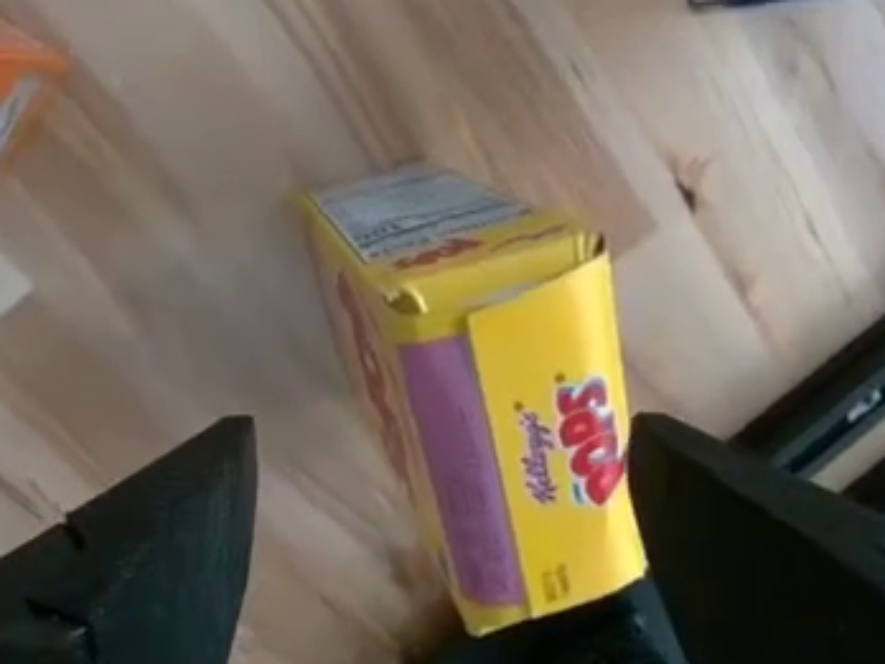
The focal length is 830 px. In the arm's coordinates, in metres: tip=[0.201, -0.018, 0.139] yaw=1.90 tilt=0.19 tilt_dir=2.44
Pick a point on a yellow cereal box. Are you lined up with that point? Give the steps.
Yellow cereal box: at (499, 421)
Where the gripper would land: (409, 368)
Gap right in the picture: about 0.016 m
Gap up in the picture: about -0.010 m
Picture right, in the arm's axes = (cos(yaw), sin(yaw)) = (cos(1.90), sin(1.90)) = (-0.323, 0.946)
Picture up, in the arm's axes = (-sin(yaw), cos(yaw)) = (-0.946, -0.323)
Move = gap right * picture right + gap up * picture up = 0.016 * (-0.323, 0.946) + (-0.010) * (-0.946, -0.323) = (0.004, 0.018) m
Goal = tip + move = (0.201, -0.018) + (0.004, 0.018) = (0.205, 0.000) m
Length of the move = sqrt(0.004^2 + 0.018^2) = 0.018 m
Lined up (within 0.02 m)? 0.018 < 0.02, so yes
